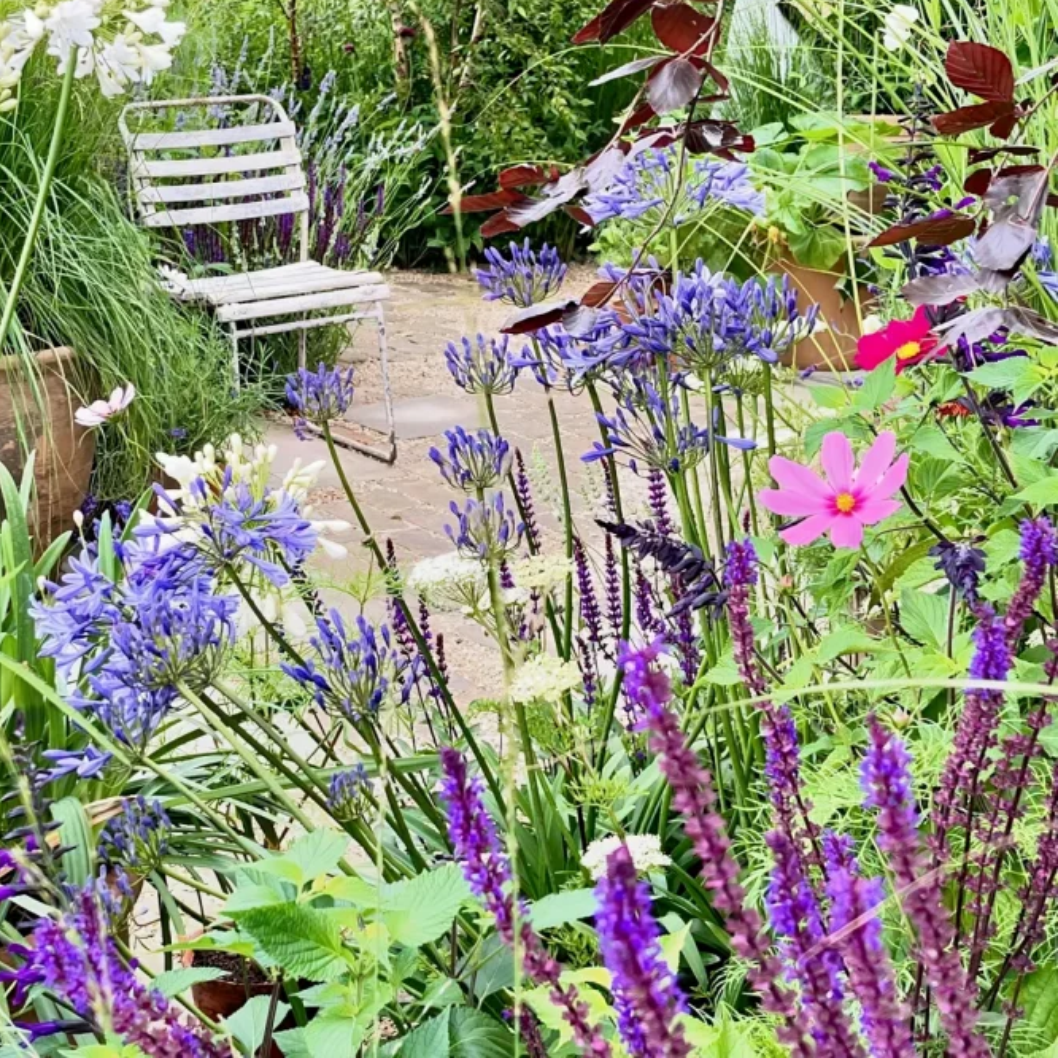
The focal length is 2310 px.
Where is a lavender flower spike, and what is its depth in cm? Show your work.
Pixel: (505, 895)
Opposite edges: (442, 752), (591, 1057)
Apparent size = sqrt((591 - 442)^2 + (1057 - 752)^2) = 339 px
True size ≈ 22.2 cm
Depth = focal length * true size / apparent size = 2310 * 22.2 / 339 = 151.3 cm
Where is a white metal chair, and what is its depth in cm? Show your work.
Pixel: (250, 196)
Opposite edges: (161, 104), (393, 459)
Apparent size = sqrt((393 - 161)^2 + (459 - 104)^2) = 424 px
True size ≈ 91.8 cm
Depth = focal length * true size / apparent size = 2310 * 91.8 / 424 = 500.1 cm
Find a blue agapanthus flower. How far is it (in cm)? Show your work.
Pixel: (131, 637)
Opposite edges: (61, 774), (181, 545)
Apparent size = sqrt((181 - 61)^2 + (774 - 545)^2) = 259 px
True size ≈ 21.0 cm
Depth = focal length * true size / apparent size = 2310 * 21.0 / 259 = 187.3 cm
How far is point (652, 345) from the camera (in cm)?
197.3
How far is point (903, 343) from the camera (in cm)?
205.3
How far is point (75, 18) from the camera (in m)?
2.002
